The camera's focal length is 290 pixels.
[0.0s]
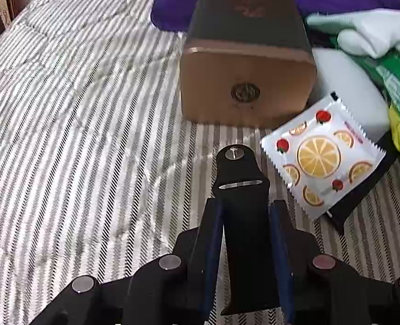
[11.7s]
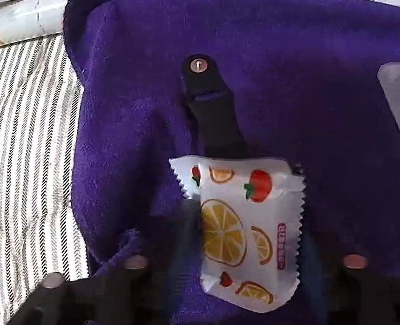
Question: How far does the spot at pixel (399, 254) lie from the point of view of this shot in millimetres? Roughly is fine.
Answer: The image puts the spot at pixel (399, 254) at a depth of 133 millimetres.

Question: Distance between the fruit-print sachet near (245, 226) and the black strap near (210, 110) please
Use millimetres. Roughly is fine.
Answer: The fruit-print sachet near (245, 226) and the black strap near (210, 110) sit about 75 millimetres from each other.

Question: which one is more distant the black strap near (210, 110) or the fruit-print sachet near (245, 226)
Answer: From the camera's viewpoint, the farther of the black strap near (210, 110) and the fruit-print sachet near (245, 226) is the black strap.

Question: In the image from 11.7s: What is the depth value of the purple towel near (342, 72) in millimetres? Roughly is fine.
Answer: Measured from the camera, the purple towel near (342, 72) is 168 millimetres away.

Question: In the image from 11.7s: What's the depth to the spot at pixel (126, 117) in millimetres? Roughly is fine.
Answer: Judging by eye, the spot at pixel (126, 117) is 135 millimetres from the camera.

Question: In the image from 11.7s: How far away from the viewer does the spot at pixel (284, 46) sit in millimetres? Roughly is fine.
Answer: The camera sees the spot at pixel (284, 46) at a depth of 169 millimetres.

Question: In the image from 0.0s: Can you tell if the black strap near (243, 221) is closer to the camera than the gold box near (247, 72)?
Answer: Yes

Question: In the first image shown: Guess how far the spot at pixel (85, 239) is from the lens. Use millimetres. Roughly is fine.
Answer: The distance between the camera and the spot at pixel (85, 239) comes out to 159 millimetres.

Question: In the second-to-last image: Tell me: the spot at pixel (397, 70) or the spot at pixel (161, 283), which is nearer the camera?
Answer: In the depth comparison of the spot at pixel (397, 70) and the spot at pixel (161, 283), the closer one is the spot at pixel (161, 283).

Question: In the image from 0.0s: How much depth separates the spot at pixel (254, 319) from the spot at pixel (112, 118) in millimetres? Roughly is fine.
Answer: Taking the spot at pixel (254, 319) as the reference, the spot at pixel (112, 118) is farther away by 68 millimetres.

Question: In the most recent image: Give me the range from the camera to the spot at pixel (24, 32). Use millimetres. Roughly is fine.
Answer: The spot at pixel (24, 32) lies at roughly 174 millimetres from the camera.

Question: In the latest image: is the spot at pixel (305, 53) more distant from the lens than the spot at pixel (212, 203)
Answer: Yes

